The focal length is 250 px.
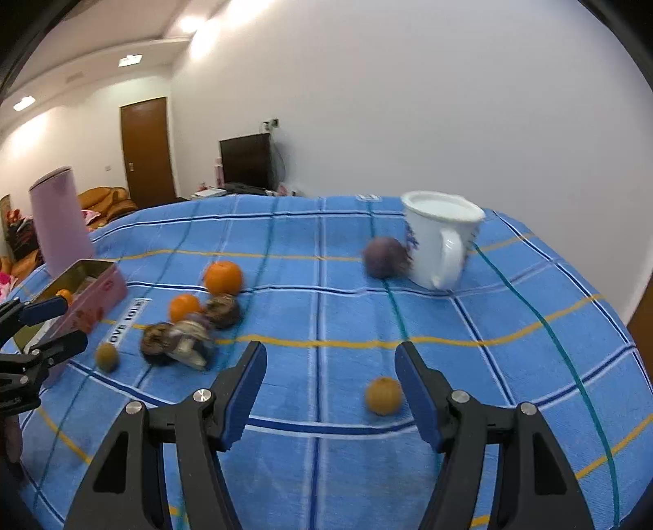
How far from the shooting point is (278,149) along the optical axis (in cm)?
166.3

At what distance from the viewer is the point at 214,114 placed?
204.2 centimetres

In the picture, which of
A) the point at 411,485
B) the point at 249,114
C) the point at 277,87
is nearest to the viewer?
the point at 411,485

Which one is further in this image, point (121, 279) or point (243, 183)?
point (243, 183)

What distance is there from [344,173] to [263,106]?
956 millimetres

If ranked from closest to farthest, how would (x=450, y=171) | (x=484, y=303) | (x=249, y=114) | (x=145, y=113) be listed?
(x=484, y=303) < (x=450, y=171) < (x=249, y=114) < (x=145, y=113)

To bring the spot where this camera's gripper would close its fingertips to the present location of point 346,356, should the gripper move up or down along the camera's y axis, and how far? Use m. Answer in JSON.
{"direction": "down", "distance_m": 0.023}

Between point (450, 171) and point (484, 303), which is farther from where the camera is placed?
point (450, 171)

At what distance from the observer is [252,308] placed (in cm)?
24.6

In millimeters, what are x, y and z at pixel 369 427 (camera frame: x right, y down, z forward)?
(26, 95, 142)

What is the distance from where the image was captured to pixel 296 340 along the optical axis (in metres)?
0.209

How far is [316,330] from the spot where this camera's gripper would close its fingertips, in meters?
0.091

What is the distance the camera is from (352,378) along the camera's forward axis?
0.573ft

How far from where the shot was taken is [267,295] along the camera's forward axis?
26.4 cm

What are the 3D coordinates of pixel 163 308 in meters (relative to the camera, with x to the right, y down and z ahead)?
(-0.191, 0.032, 0.243)

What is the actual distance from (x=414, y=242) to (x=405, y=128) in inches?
42.50

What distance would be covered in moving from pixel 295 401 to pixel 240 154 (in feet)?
6.879

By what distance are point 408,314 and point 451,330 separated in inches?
1.80

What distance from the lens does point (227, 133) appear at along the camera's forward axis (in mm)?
2017

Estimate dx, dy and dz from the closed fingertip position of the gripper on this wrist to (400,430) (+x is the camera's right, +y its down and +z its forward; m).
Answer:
(0.044, 0.058, 0.005)

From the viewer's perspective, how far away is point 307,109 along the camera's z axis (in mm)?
1343

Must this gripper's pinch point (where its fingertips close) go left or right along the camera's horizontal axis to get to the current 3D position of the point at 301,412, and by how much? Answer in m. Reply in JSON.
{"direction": "left", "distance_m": 0.020}

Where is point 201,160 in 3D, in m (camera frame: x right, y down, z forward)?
(-1.627, -1.535, 2.613)

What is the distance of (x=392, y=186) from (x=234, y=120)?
1.694 metres

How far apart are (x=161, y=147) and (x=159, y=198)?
91.0 cm

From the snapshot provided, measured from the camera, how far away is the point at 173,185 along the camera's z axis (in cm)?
355.6

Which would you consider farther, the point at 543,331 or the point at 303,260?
the point at 303,260
